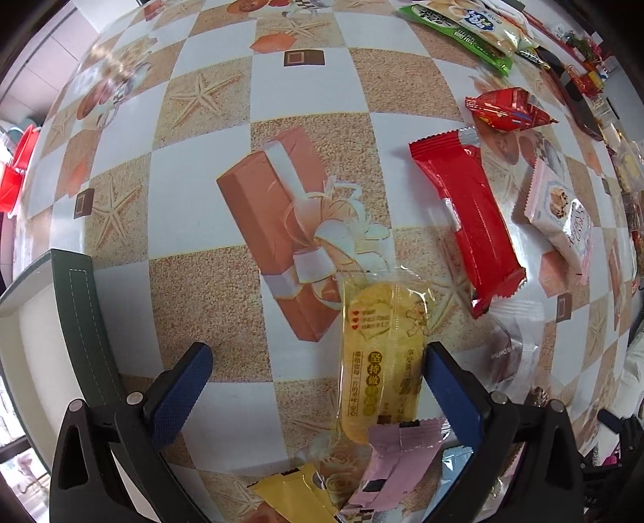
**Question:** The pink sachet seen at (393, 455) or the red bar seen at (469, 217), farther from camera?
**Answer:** Looks like the red bar.

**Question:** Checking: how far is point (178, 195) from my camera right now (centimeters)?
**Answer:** About 10.7 cm.

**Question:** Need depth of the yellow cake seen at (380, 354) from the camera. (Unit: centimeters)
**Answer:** Close to 9.2 cm.

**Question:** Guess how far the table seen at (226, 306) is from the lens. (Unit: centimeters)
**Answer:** The camera is 10.6 cm from the table seen at (226, 306).

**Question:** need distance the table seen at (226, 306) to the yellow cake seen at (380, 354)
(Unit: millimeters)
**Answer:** My estimate is 70 mm.

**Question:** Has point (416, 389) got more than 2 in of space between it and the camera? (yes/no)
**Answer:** Yes.

